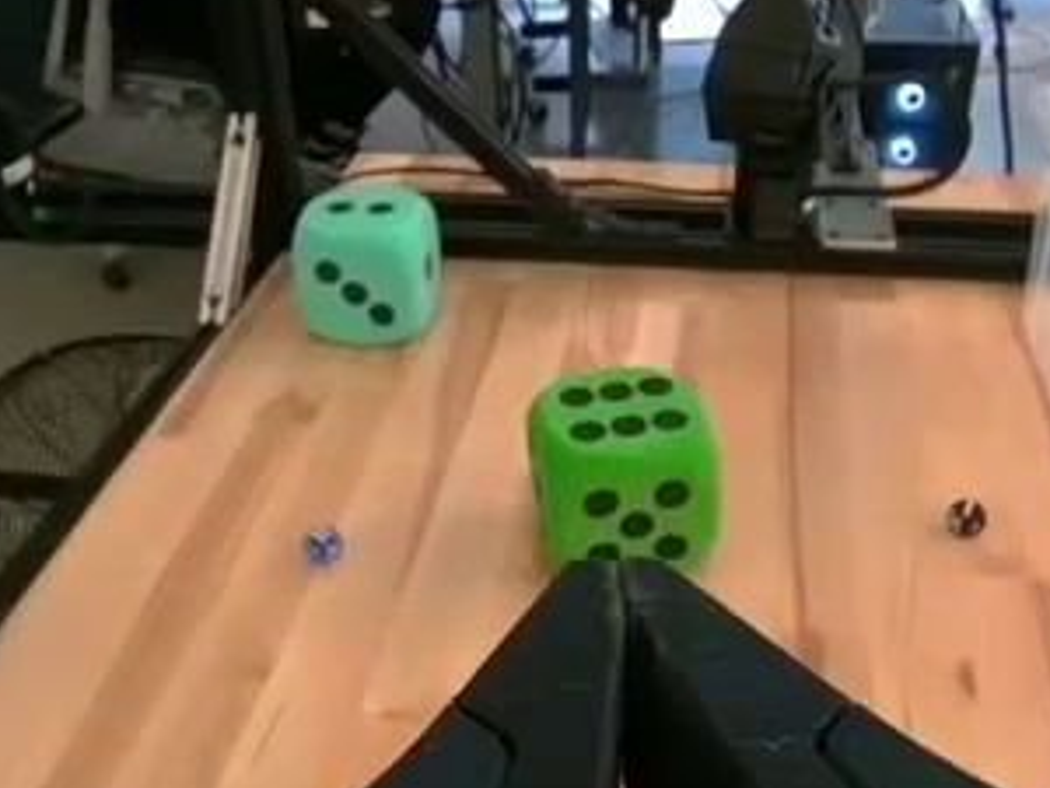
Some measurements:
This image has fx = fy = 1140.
Q: Which piece, right or left, would the green die at pixel column 621, row 436 land in if the picture were sliced top to bottom at a point between the green die at pixel column 621, row 436 and the teal die at pixel column 365, row 239?
A: right
Q: Should I tell a person facing the camera to turn to their left from the green die at pixel column 621, row 436 to find the teal die at pixel column 365, row 239?
A: no
